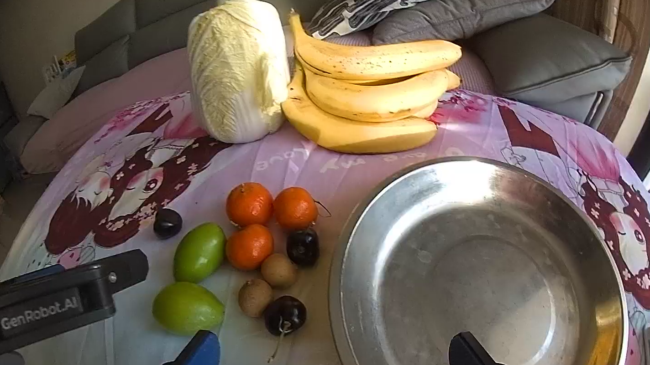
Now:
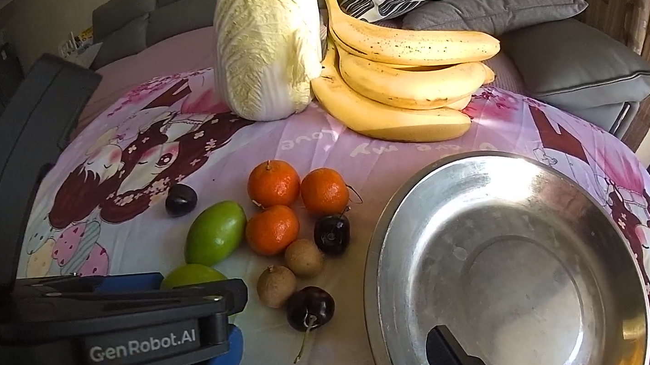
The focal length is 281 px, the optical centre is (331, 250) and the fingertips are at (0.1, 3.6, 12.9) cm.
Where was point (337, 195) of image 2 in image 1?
[305, 211]
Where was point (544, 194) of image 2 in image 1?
[509, 192]
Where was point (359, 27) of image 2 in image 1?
[322, 47]
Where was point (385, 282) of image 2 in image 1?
[348, 288]
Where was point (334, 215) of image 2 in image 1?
[304, 230]
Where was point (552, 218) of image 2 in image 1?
[518, 216]
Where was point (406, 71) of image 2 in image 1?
[369, 86]
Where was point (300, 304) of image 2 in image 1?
[275, 312]
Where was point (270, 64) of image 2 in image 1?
[241, 90]
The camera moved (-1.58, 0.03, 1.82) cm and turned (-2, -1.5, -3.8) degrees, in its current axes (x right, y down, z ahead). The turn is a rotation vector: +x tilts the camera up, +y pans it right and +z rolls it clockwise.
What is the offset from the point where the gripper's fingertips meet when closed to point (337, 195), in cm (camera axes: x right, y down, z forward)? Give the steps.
In image 1: (305, 211)
Lens distortion: small
Corrected for the turn = (305, 211) rotated by (2, 1.5, 3.8) degrees = (315, 200)
Disparity in x = 315 − 337 = -22 px
Pixels from centre = 315 − 331 = -16 px
Depth = (focal length × move right − pixels from centre × move ahead) / disparity = (281 × (-1.58) − (-16) × 1.82) / (-22) = (-443.98 − (-29.12)) / (-22) = -414.86 / (-22) = 18.9 cm
Right of the camera = (x − centre x) × depth / focal length = (337 − 331) × 18.9 / 281 = 0.4 cm
Down from the camera = (y − centre y) × depth / focal length = (195 − 250) × 18.9 / 281 = -3.7 cm
From the fingertips = (right, down, depth) − fingertips = (0.4, -3.7, 18.9) − (0.1, 3.6, 12.9) = (0.3, -7.3, 6.0) cm
Between the fingers? no
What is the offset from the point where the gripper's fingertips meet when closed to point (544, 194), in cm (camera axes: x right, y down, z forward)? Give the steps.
In image 1: (509, 192)
Lens distortion: too large to triangulate
Depth by eye ≈ 18.5 cm
Right of the camera ≈ 18.1 cm
Down from the camera ≈ -4.8 cm
From the fingertips = (right, down, depth) − fingertips = (18.1, -4.8, 18.5) − (0.1, 3.6, 12.9) = (18.0, -8.4, 5.6) cm
Between the fingers? no
